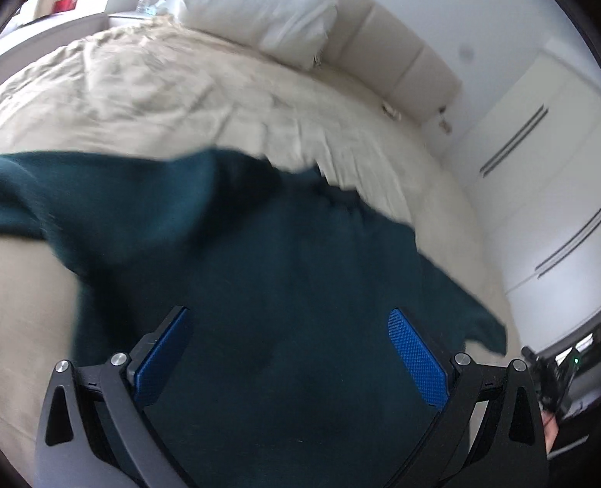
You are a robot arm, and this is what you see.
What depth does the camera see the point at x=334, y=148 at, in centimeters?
It's roughly 46.0 centimeters from the lens.
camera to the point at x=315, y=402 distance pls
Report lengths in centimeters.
About 16.3 centimeters from the camera.
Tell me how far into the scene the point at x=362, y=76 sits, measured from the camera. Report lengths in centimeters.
Roughly 137.0 centimeters.
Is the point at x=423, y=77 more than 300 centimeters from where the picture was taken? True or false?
false
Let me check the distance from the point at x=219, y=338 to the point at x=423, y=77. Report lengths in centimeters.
213.1 centimeters
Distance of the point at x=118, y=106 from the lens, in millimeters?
The depth is 211 millimeters.
